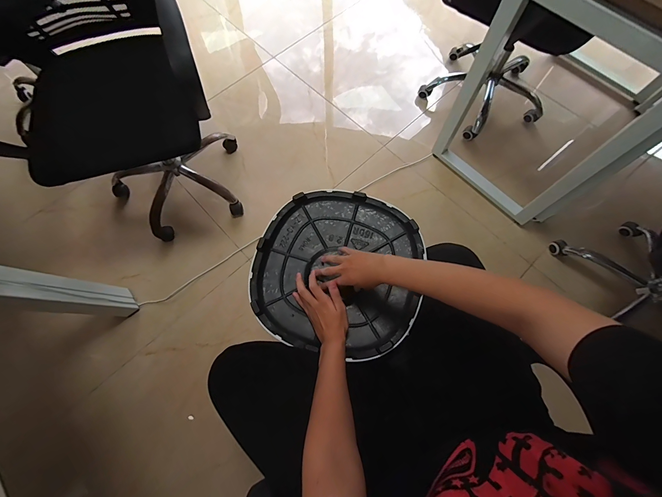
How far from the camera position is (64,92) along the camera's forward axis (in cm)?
89.7

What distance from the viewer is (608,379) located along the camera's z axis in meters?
0.288

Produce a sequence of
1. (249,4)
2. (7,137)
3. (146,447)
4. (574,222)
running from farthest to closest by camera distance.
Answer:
(249,4) > (7,137) > (574,222) > (146,447)

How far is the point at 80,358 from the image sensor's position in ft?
3.551

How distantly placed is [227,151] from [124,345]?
92.3cm

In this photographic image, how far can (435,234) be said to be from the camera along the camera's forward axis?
1.313 metres

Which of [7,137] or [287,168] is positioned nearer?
[287,168]

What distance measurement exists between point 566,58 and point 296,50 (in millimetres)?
1743

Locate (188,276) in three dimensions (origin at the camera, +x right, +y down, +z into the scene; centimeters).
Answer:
(-60.0, 11.6, 125.9)

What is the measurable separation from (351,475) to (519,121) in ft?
5.602

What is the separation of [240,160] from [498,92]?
128.0 centimetres

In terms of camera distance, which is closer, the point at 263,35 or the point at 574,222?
the point at 574,222

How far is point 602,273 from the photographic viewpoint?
1148 millimetres

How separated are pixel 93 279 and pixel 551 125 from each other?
2469 mm

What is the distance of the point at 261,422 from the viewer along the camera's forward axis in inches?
21.84

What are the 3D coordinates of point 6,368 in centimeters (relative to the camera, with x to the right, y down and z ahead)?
(-98.5, 36.5, 91.1)

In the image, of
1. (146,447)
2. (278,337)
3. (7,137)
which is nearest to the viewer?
(278,337)

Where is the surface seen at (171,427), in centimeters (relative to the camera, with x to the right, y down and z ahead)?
(-54.9, 61.8, 103.4)

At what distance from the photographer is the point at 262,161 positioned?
144.0cm

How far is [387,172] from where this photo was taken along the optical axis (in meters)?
1.441

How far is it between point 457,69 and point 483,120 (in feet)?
1.539

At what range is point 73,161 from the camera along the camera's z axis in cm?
86.0

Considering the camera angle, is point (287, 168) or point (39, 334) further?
point (287, 168)
